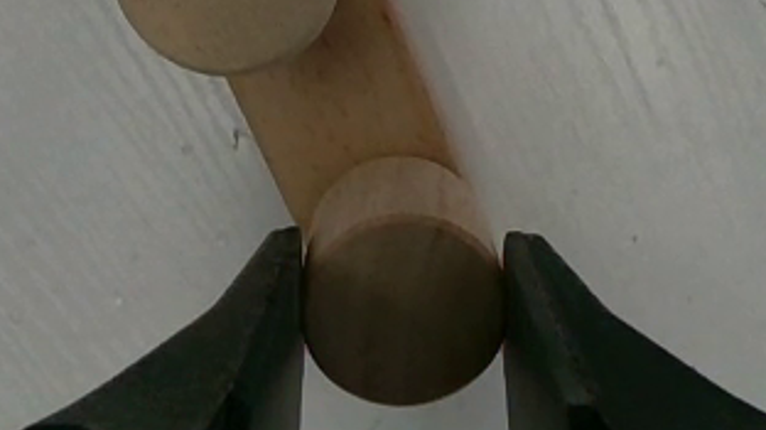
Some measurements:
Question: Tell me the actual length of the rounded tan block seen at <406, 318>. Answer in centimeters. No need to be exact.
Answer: 4 cm

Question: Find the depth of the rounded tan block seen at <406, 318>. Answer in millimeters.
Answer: 132 mm

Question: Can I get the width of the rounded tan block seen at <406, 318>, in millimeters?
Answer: 26 mm

